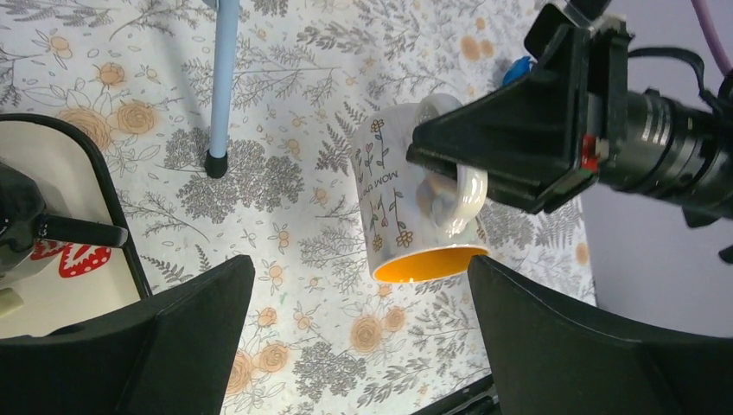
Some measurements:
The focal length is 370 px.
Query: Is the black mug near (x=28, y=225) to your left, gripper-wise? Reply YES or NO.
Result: YES
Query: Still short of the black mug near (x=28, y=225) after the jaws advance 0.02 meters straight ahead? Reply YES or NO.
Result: YES
